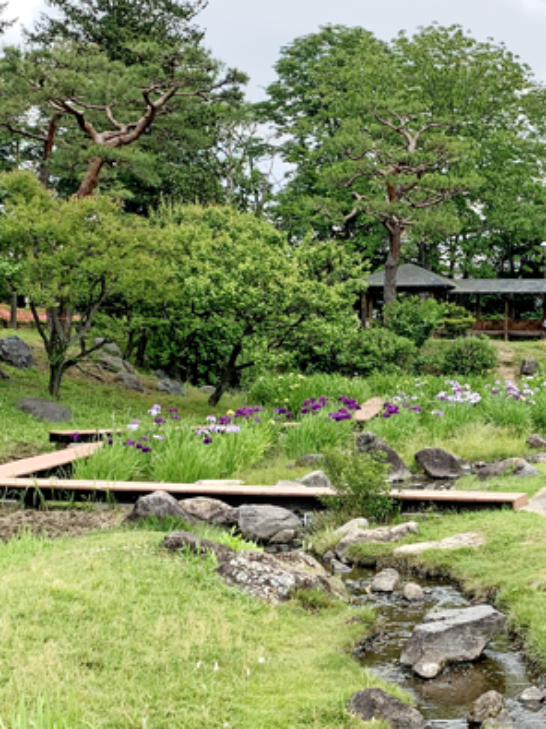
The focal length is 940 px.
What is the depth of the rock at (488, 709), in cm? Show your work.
Edge pixels: (466, 719), (504, 698)
Physical size ≈ 24.8 cm
Size in the image = sqrt((504 - 466)^2 + (719 - 698)^2) = 43 px
Depth = focal length * physical size / size in the image = 940 * 24.8 / 43 = 542.1 cm
